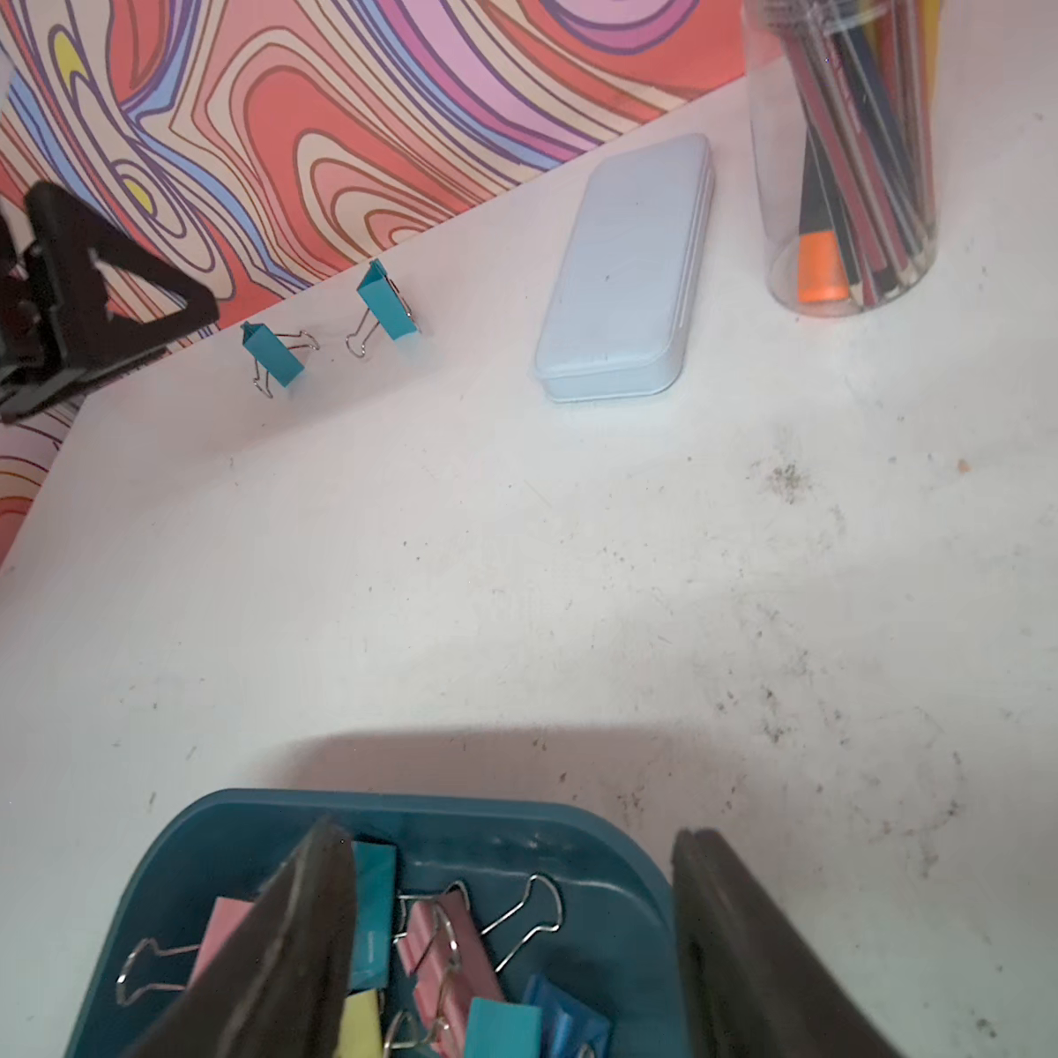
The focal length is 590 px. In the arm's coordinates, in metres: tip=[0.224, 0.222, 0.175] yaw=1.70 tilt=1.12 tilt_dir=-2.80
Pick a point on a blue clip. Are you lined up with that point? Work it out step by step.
Blue clip: pixel (561, 1023)
Going straight down, the gripper lands at: (704, 928)
Error right in the picture: about -0.054 m
Error up in the picture: about -0.027 m
Picture right, in the arm's axes = (cos(yaw), sin(yaw)) = (cos(1.70), sin(1.70)) = (-0.129, 0.992)
Picture up, in the arm's axes = (-sin(yaw), cos(yaw)) = (-0.992, -0.129)
Move = error right * picture right + error up * picture up = -0.054 * (-0.129, 0.992) + (-0.027) * (-0.992, -0.129) = (0.034, -0.050) m
Target = tip + move = (0.224, 0.222) + (0.034, -0.050) = (0.258, 0.172) m
Distance to move = sqrt(0.034^2 + (-0.050)^2) = 0.060 m
Lined up (within 0.02 m)? 0.060 >= 0.02, so no
